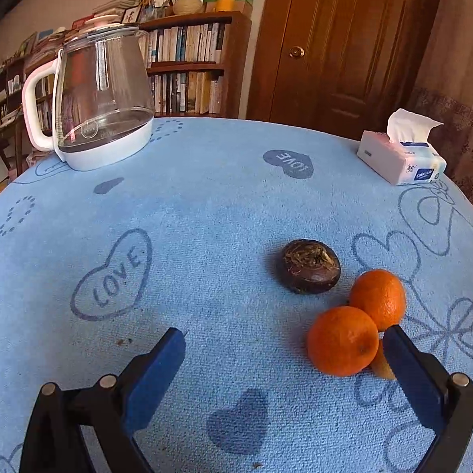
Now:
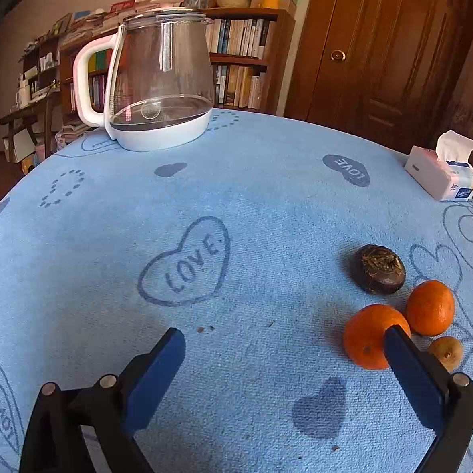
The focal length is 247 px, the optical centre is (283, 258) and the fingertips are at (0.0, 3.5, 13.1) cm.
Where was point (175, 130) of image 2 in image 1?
[118, 145]
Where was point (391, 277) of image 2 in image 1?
[319, 273]
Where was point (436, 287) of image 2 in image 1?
[381, 279]
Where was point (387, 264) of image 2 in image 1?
[314, 259]
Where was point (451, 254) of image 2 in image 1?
[407, 240]
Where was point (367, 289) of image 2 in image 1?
[294, 289]
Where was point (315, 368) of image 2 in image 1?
[231, 379]
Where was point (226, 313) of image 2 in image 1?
[144, 324]
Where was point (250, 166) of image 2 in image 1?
[184, 172]
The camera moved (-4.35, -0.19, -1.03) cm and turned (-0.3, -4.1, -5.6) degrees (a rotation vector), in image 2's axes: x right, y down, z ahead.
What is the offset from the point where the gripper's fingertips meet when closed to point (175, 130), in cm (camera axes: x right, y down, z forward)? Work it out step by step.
In image 1: (118, 145)
Lens distortion: too large to triangulate
Depth by eye: about 24.8 cm
Right of the camera: about -13.0 cm
Down from the camera: about -15.4 cm
Offset = (right, down, depth) - fingertips = (-13.0, -15.4, 24.8) - (0.0, 3.5, 13.1) = (-13.0, -18.9, 11.7) cm
Between the fingers? no
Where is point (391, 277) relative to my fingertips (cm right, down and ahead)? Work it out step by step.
In image 1: (319, 273)
Lens distortion: too large to triangulate
Depth by eye: about 16.2 cm
Right of the camera: about 7.6 cm
Down from the camera: about 1.4 cm
Offset = (right, down, depth) - fingertips = (7.6, 1.4, 16.2) - (0.0, 3.5, 13.1) = (7.6, -2.1, 3.1) cm
Between the fingers? no
